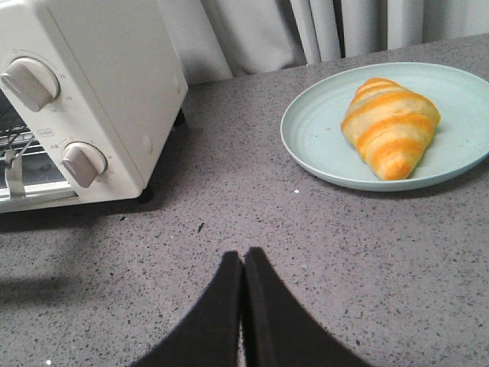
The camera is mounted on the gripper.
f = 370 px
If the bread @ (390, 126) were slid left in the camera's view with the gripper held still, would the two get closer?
yes
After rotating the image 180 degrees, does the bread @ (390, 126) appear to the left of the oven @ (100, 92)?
yes
